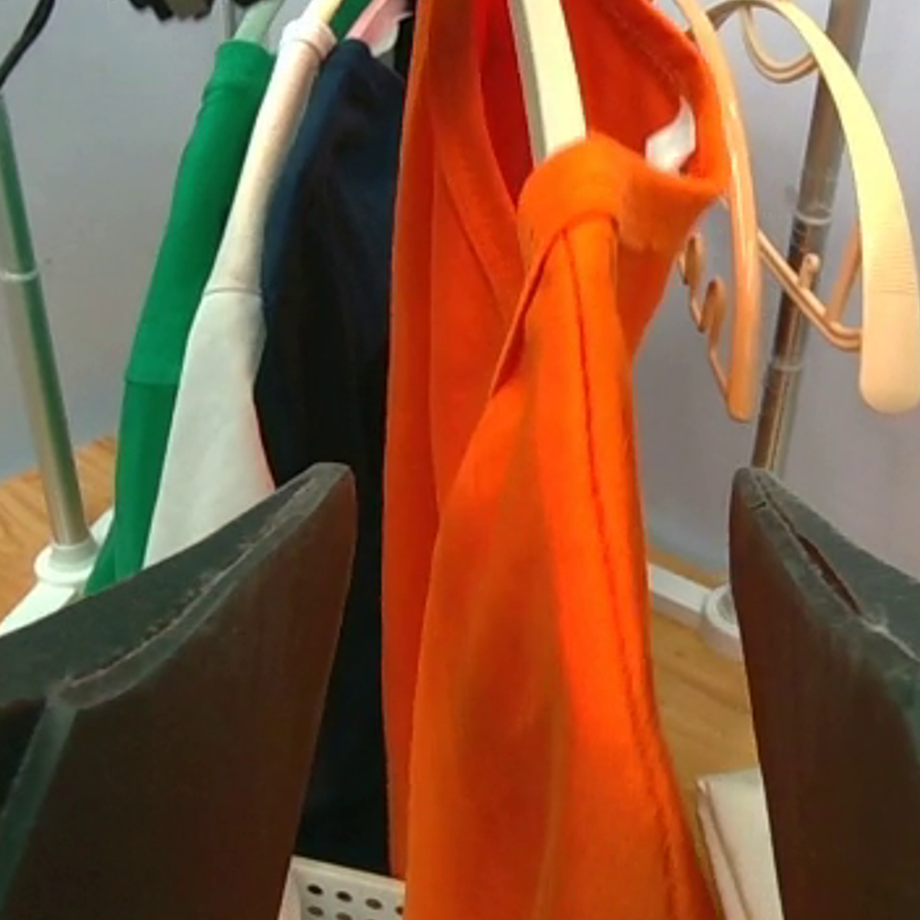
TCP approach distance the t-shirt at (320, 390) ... 166 millimetres
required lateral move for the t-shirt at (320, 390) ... left
